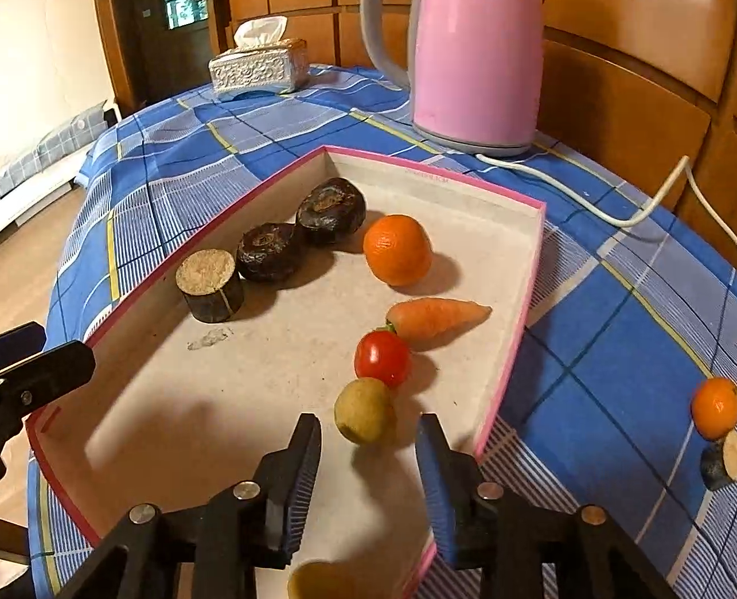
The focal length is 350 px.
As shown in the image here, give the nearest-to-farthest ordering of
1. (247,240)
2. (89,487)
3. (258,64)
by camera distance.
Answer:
(89,487)
(247,240)
(258,64)

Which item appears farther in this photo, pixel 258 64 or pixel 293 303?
pixel 258 64

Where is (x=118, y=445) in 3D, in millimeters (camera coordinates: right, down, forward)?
(-124, 69, 130)

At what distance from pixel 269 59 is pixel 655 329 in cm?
65.3

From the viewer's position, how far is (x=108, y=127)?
144.8 centimetres

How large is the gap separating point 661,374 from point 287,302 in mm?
236

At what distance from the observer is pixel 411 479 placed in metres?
0.126

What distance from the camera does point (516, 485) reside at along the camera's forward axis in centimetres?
12.7

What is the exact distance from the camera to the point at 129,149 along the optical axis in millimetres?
430

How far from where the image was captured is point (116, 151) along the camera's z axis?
438 millimetres

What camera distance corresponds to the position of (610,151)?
34.0 centimetres

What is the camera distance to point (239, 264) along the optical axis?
190mm

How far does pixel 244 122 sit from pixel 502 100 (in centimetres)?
34.7

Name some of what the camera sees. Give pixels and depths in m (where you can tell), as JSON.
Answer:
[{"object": "tan round fruit", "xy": [364, 409], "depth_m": 0.124}, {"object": "small orange", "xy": [715, 408]}, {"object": "carrot", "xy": [436, 318], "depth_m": 0.163}, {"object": "tomato", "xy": [382, 358], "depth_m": 0.141}]

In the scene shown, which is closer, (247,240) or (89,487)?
(89,487)

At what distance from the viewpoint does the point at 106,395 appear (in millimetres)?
147

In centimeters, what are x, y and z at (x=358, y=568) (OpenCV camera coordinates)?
(-0.4, 9.8, 10.2)

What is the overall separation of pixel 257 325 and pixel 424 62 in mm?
297
